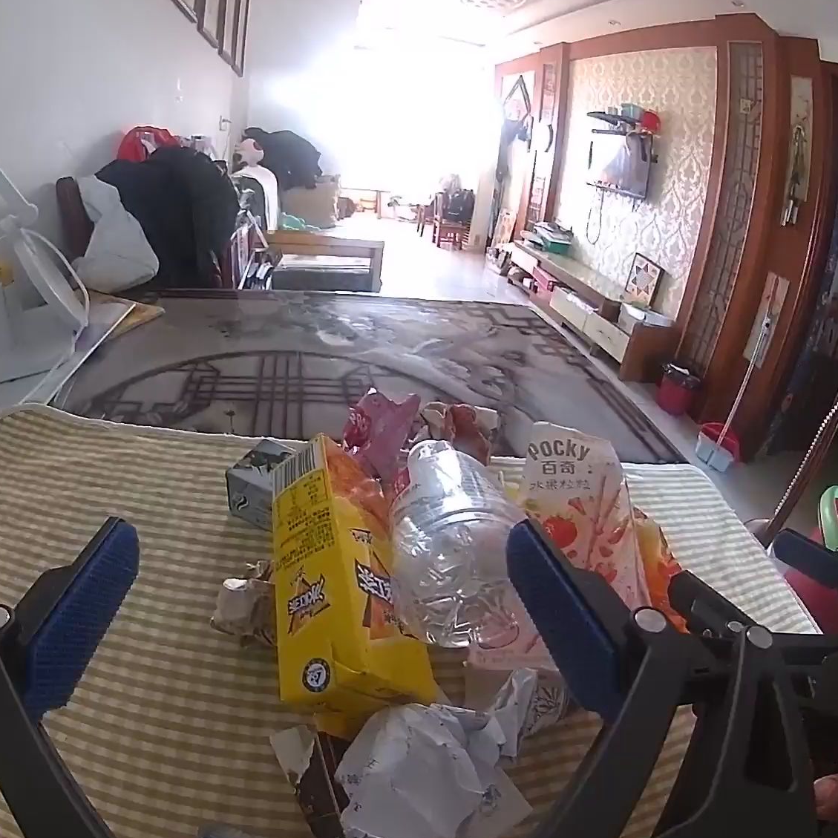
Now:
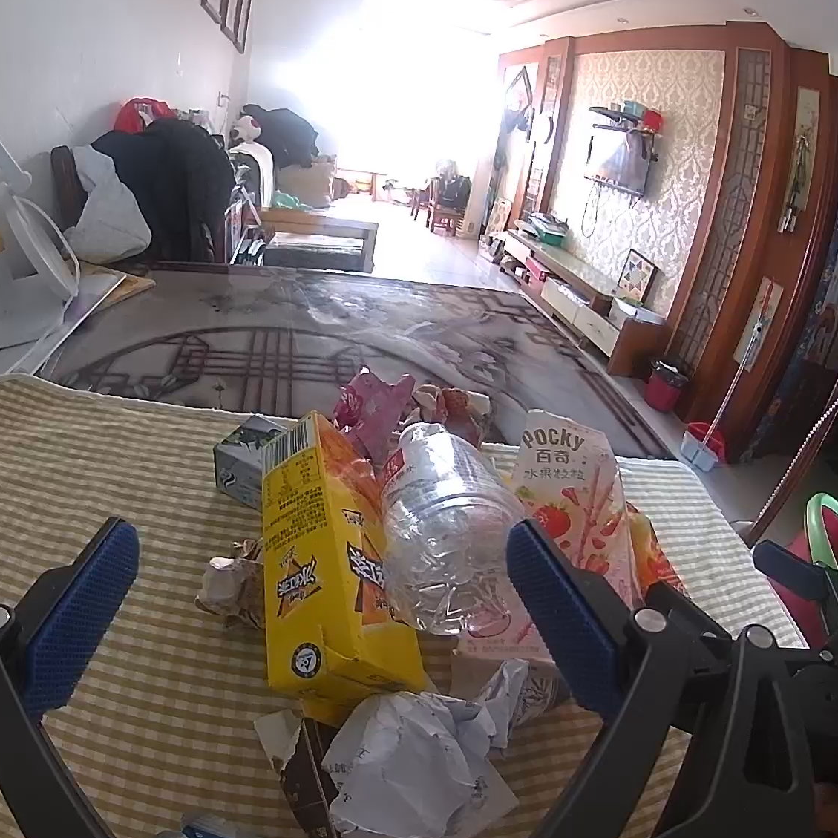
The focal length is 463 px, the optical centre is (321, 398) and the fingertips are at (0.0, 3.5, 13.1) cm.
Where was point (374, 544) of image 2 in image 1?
[382, 561]
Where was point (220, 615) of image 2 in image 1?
[235, 635]
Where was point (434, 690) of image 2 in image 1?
[446, 701]
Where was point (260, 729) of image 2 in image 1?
[275, 744]
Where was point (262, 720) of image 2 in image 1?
[278, 735]
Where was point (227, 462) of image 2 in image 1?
[239, 485]
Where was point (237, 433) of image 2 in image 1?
[248, 457]
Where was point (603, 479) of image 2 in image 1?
[609, 488]
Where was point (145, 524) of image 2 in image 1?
[161, 548]
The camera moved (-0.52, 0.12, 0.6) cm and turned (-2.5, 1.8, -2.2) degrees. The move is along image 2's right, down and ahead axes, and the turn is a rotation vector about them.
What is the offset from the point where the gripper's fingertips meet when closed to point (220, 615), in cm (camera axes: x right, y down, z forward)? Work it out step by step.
Same point in image 1: (235, 635)
Lens distortion: too large to triangulate
Estimated depth ~ 23.8 cm
Right of the camera ~ -5.7 cm
Down from the camera ~ 12.3 cm
From the fingertips = (right, down, depth) - fingertips = (-5.7, 12.3, 23.8) - (0.0, 3.5, 13.1) = (-5.7, 8.8, 10.7) cm
Would closing now pinch that exact spot? no
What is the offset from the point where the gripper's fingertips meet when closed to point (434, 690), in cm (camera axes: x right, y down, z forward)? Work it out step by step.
Same point in image 1: (446, 701)
Lens distortion: significant, but it mostly cancels in the depth
Without the rotation = (446, 701) rotated by (2.5, -1.8, 2.2) degrees = (416, 675)
Disparity in x = 416 - 434 = -18 px
Pixels from centre = 416 - 321 = 95 px
Depth = (focal length * move right - pixels from centre * move ahead) / disparity = (463 * (-0.52) - 95 * 0.6) / (-18) = (-240.76 - 57) / (-18) = -297.76 / (-18) = 16.5 cm
Right of the camera ~ 4.9 cm
Down from the camera ~ 12.4 cm
From the fingertips = (right, down, depth) - fingertips = (4.9, 12.4, 16.5) - (0.0, 3.5, 13.1) = (4.9, 8.9, 3.4) cm
Would closing now pinch that exact spot? no
